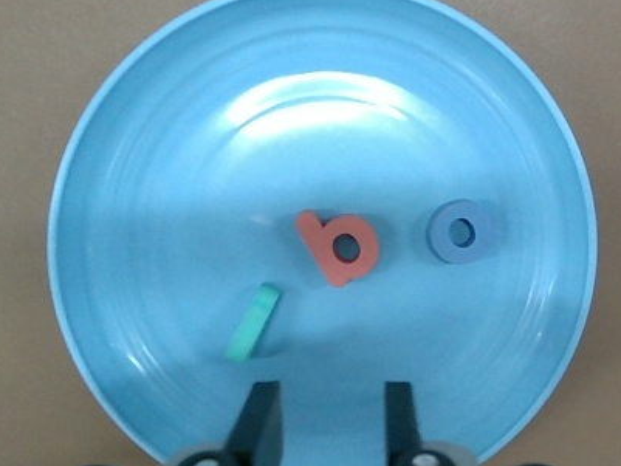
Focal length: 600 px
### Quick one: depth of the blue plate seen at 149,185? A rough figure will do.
Roughly 23 cm.

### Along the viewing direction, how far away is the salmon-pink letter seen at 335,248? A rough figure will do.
Roughly 24 cm.

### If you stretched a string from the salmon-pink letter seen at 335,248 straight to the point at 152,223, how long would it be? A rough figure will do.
Roughly 7 cm.

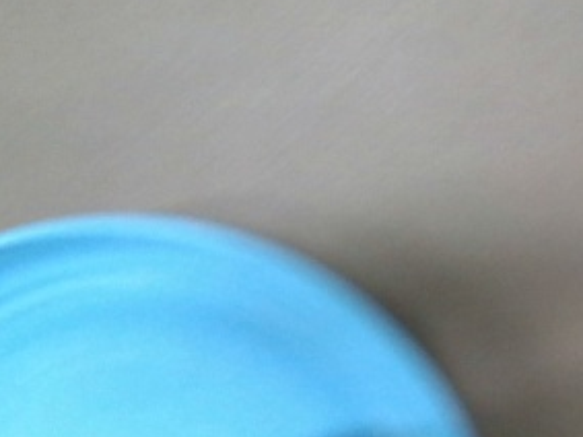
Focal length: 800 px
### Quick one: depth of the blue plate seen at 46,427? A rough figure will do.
Roughly 23 cm.

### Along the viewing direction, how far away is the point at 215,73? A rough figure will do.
Roughly 23 cm.

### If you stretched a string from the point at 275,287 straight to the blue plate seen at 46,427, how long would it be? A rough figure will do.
Roughly 8 cm.

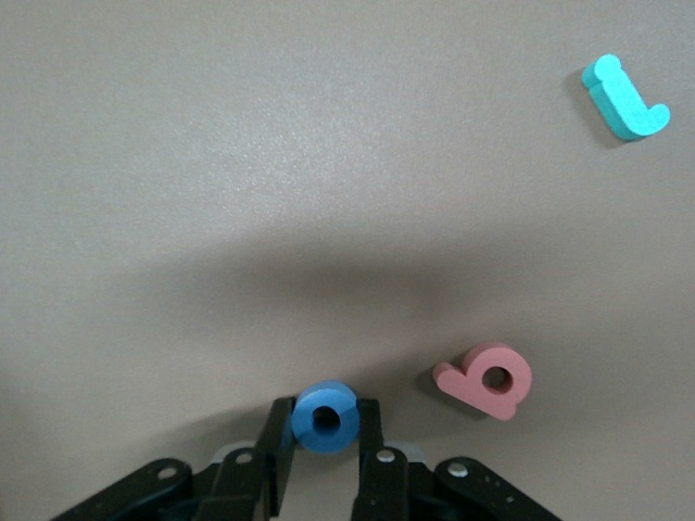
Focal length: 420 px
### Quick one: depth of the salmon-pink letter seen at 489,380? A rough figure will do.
Roughly 16 cm.

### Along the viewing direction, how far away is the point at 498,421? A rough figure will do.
Roughly 16 cm.

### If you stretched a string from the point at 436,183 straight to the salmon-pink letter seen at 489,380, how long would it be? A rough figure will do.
Roughly 8 cm.

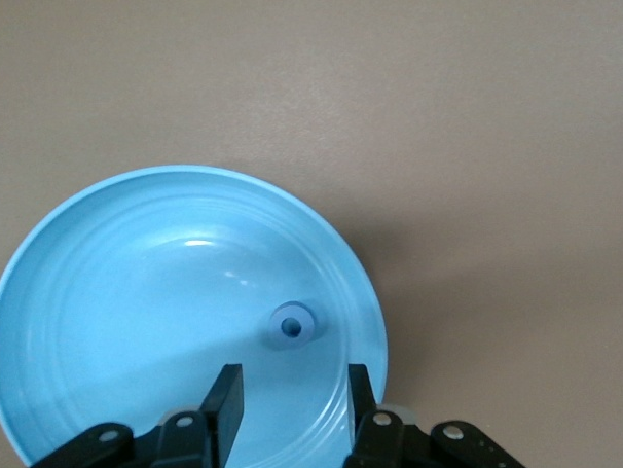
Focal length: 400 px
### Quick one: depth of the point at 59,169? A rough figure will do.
Roughly 21 cm.

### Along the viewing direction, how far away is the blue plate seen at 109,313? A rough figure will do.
Roughly 21 cm.

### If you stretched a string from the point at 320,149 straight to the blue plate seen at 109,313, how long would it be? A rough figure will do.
Roughly 14 cm.

